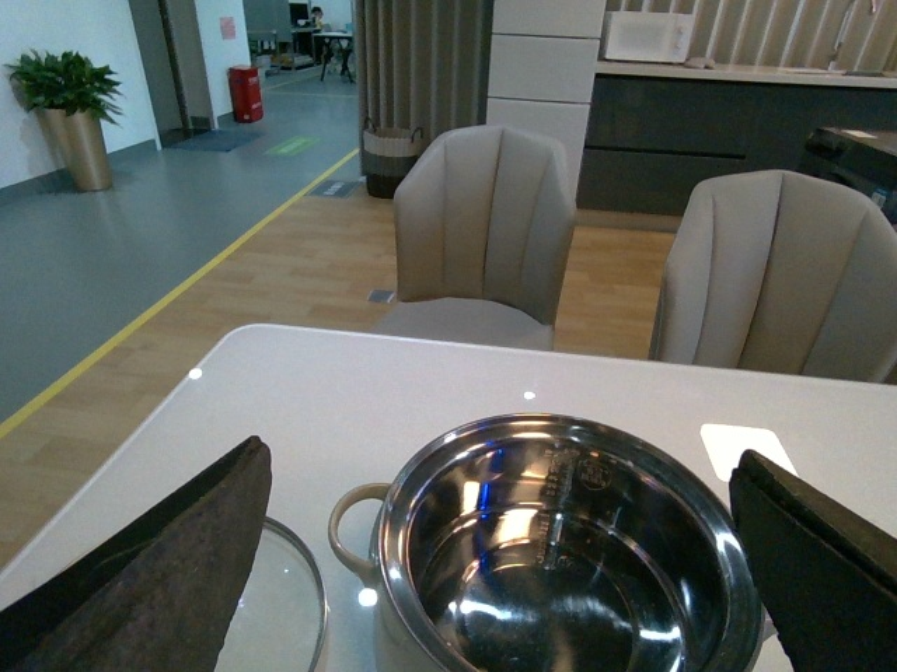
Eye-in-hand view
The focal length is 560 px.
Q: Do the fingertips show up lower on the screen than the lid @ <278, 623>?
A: no
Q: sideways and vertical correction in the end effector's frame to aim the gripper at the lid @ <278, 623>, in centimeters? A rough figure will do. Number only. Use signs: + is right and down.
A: (-14, 34)
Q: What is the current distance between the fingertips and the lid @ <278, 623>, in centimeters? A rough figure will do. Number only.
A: 42
